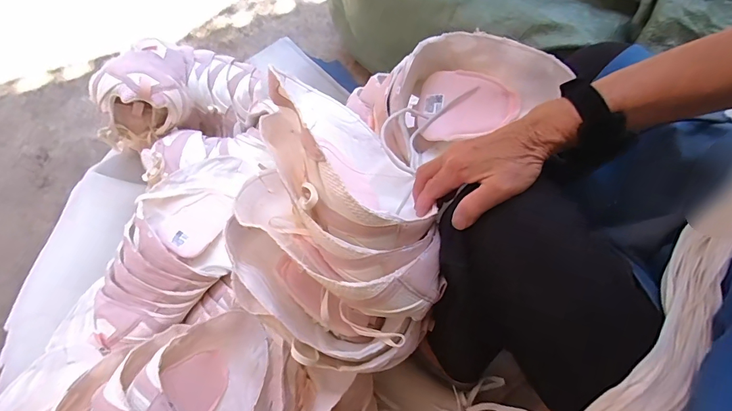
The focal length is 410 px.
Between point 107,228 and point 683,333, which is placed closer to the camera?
point 683,333

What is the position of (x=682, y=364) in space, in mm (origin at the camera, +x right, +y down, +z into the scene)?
(253, 127, 331)

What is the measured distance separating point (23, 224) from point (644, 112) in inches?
42.52

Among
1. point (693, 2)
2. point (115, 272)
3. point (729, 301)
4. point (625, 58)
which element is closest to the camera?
point (729, 301)

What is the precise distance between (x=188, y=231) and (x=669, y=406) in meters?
0.639

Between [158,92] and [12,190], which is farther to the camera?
[12,190]

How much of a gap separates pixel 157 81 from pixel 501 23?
567 mm

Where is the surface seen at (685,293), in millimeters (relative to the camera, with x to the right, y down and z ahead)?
(287, 79, 372)

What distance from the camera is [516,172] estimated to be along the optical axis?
35.4 cm

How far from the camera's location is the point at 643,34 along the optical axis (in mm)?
546

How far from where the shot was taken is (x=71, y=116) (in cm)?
98.4

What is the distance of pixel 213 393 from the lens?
1.858 feet

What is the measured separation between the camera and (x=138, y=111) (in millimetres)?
730

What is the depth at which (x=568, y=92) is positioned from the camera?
36.7cm

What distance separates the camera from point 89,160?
91.9cm

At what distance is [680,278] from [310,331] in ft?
1.192

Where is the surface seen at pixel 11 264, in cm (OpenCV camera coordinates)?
(-70.6, 11.7, 82.5)

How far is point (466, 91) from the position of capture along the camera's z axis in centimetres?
51.7

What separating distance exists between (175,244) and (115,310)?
0.409 ft

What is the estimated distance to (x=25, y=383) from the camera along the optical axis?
0.526 metres

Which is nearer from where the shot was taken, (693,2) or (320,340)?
(320,340)

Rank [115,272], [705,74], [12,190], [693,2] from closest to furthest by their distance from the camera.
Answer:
1. [705,74]
2. [693,2]
3. [115,272]
4. [12,190]

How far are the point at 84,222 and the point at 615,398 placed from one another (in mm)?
892
